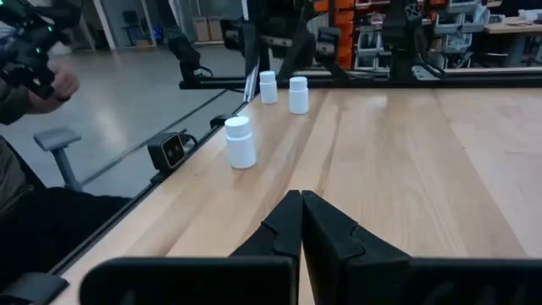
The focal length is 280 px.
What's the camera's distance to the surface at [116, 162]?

2027 millimetres

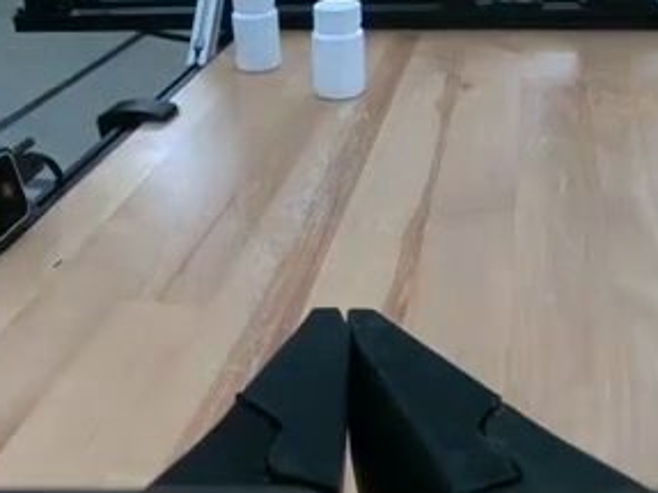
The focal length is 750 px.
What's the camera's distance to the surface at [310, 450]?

65 millimetres

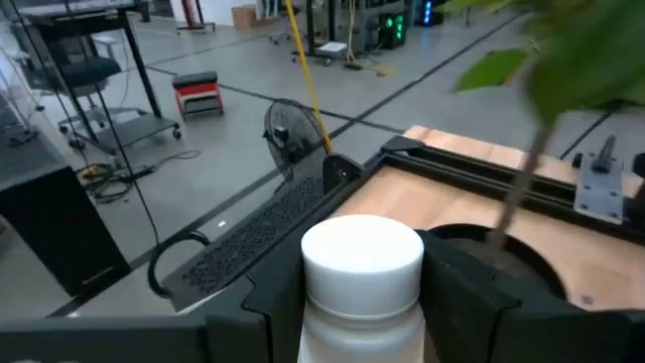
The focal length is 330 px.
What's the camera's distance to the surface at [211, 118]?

2909 millimetres

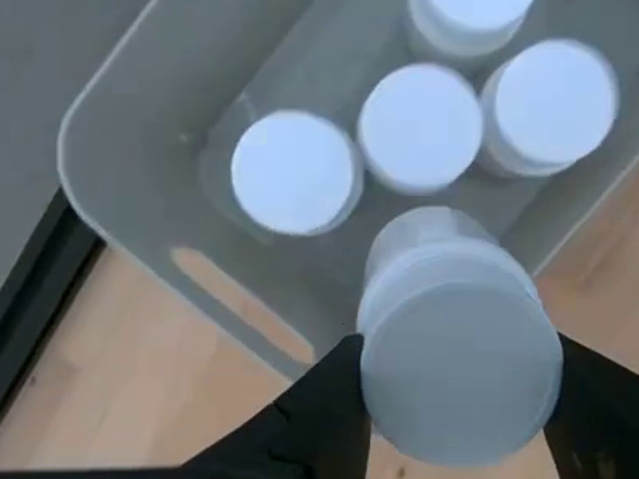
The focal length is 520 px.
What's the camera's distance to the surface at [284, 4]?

203 millimetres

